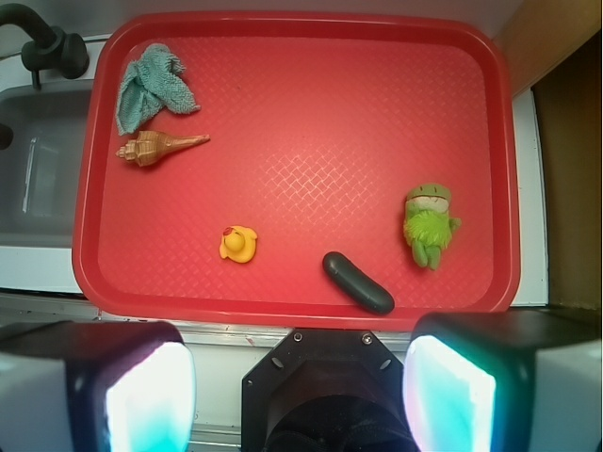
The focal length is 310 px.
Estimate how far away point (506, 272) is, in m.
0.279
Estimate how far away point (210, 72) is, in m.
0.313
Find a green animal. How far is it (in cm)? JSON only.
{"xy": [429, 224], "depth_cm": 26.1}
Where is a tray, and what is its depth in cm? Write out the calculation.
Pixel: (302, 57)
Opposite edges: (83, 161), (515, 178)
Span in pixels = √((515 − 83)² + (178 − 161)²) = 432 px
Physical span ≈ 41.9 cm
Depth = focal length × physical span ÷ span in pixels = 310 × 41.9 ÷ 432 = 30.1 cm
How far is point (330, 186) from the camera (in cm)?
30.0
